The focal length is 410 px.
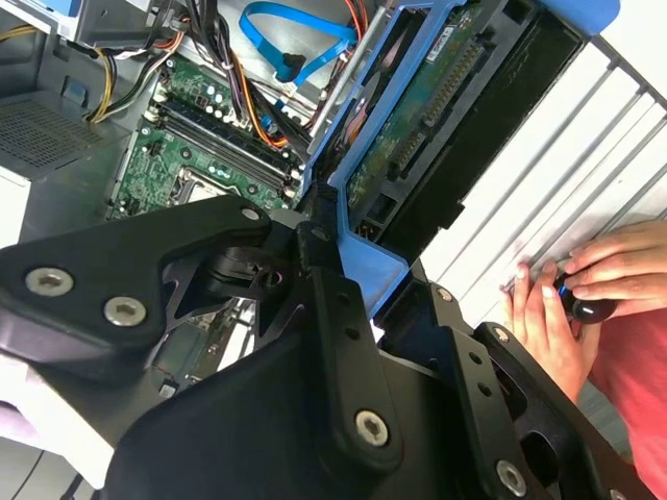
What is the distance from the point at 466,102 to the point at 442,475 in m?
0.098

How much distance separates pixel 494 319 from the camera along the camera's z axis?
0.520 m

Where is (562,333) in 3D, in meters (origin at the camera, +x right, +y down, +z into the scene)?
(0.255, 0.096, 0.453)

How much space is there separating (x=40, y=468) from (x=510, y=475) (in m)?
1.751

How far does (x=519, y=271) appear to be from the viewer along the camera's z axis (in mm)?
477

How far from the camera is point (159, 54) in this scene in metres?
0.370

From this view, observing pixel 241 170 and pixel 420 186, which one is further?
pixel 241 170

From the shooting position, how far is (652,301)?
425 millimetres

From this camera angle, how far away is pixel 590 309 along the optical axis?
17.27 inches

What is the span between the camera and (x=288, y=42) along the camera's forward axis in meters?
0.383

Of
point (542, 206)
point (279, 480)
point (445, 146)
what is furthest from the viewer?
point (542, 206)

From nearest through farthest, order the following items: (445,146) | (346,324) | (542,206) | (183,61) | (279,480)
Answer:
(279,480) < (346,324) < (445,146) < (183,61) < (542,206)

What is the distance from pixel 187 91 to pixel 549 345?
1.549 feet

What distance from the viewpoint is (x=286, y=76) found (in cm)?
22.1

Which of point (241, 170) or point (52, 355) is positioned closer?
point (52, 355)

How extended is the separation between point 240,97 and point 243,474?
334mm

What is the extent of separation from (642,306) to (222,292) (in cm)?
48.2

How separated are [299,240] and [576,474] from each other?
0.084 meters

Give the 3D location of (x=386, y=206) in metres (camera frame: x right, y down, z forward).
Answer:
(0.018, -0.013, 0.135)

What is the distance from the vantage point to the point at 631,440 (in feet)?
1.811

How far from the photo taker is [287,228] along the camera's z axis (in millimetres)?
125

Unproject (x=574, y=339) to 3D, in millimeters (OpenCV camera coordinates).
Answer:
(293, 111, 494)

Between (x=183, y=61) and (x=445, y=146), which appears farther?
(x=183, y=61)
